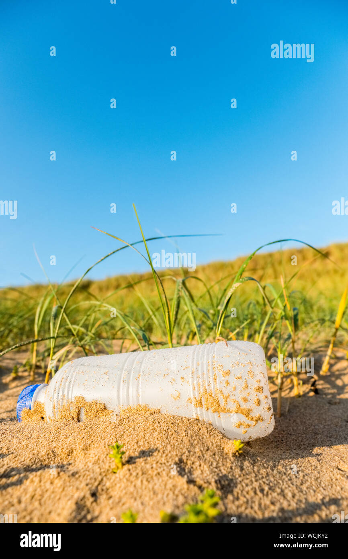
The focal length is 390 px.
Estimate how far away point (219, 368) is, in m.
0.34
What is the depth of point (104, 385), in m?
0.35
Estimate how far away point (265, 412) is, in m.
0.33
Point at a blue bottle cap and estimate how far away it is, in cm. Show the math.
Location: (25, 399)
Edge pixels: (17, 418), (33, 385)
Size in pixels = √((33 − 17)² + (418 − 385)²) = 37 px
Real size ≈ 3.7 cm
Depth = focal length × real size / size in pixels = 390 × 3.7 / 37 = 39.0 cm
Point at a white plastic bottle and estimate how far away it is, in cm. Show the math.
Location: (171, 386)
Edge pixels: (28, 386), (267, 388)
Size in pixels = √((267 − 28)² + (388 − 386)²) = 239 px
Real size ≈ 20.9 cm
Depth = focal length × real size / size in pixels = 390 × 20.9 / 239 = 34.1 cm
